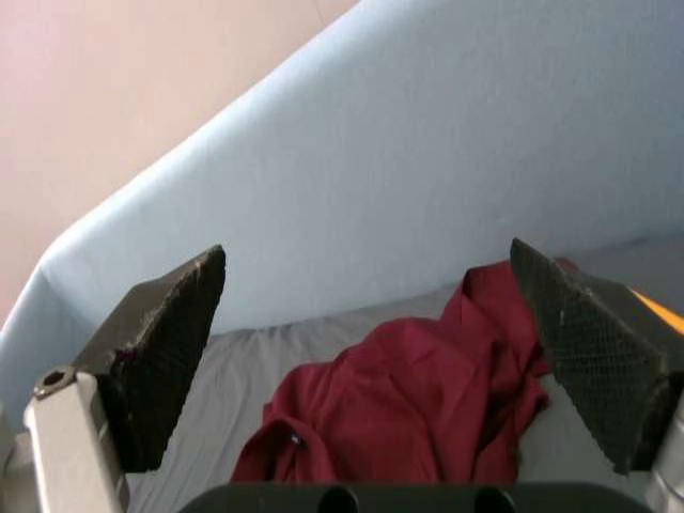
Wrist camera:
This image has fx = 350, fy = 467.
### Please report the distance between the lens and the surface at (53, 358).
Around 1146 millimeters.

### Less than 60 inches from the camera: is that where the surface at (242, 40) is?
Yes.

